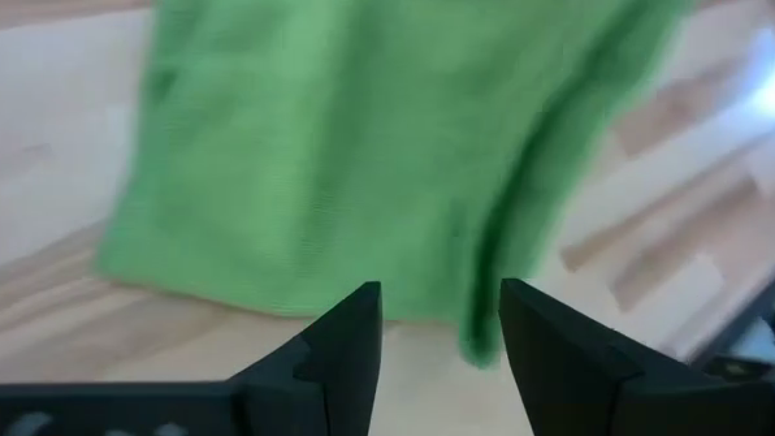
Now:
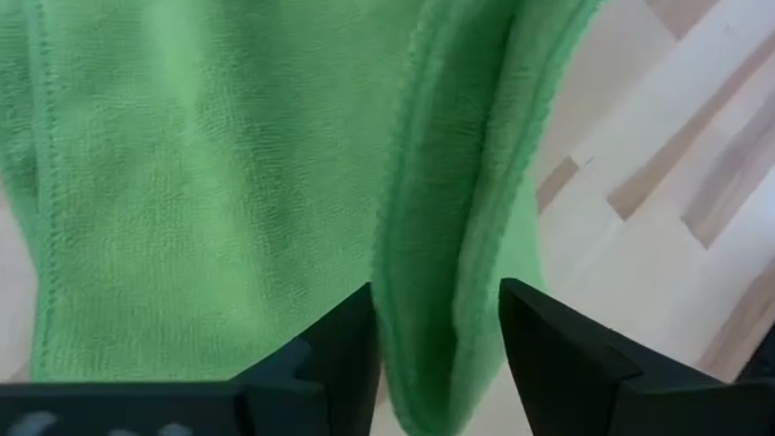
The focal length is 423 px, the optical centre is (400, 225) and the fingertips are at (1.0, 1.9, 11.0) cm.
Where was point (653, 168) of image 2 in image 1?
[595, 241]
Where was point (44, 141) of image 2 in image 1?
[187, 65]
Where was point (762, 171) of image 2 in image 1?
[669, 272]
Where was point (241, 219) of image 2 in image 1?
[299, 174]
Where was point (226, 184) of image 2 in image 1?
[298, 147]
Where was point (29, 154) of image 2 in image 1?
[170, 70]
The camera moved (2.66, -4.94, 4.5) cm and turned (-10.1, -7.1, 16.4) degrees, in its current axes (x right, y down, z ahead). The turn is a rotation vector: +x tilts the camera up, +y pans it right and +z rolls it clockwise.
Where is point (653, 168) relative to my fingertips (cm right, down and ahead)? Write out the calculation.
In image 1: (595, 241)
Lens distortion: small
Without the rotation = (595, 241) rotated by (10.1, 7.1, -16.4) degrees = (652, 96)
Shift in y = 96 - 168 = -72 px
Pixels from centre = 96 - 225 = -129 px
Depth = (focal length * move down - pixels from centre * move ahead) / shift = (423 * (-4.94) - (-129) * 4.5) / (-72) = (-2089.62 - (-580.5)) / (-72) = -1509.12 / (-72) = 21.0 cm
Right of the camera ~ 12.7 cm
Down from the camera ~ -2.9 cm
Offset = (right, down, depth) - fingertips = (12.7, -2.9, 21.0) - (1.0, 1.9, 11.0) = (11.7, -4.8, 10.0) cm
Would closing now pinch that exact spot? no
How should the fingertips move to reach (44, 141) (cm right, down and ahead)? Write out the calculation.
In image 1: (187, 65)
Lens distortion: small
Without the rotation = (187, 65) rotated by (10.1, 7.1, -16.4) degrees = (190, 50)
Shift in x = 190 - 44 = 146 px
Pixels from centre = 190 - 400 = -210 px
Depth = (focal length * move right - pixels from centre * move ahead) / shift = (423 * 2.66 - (-210) * 4.5) / 146 = (1125.18 - (-945)) / 146 = 2070.18 / 146 = 14.2 cm
Right of the camera ~ -12.1 cm
Down from the camera ~ -2.9 cm
Offset = (right, down, depth) - fingertips = (-12.1, -2.9, 14.2) - (1.0, 1.9, 11.0) = (-13.1, -4.8, 3.2) cm
Would closing now pinch that exact spot? no
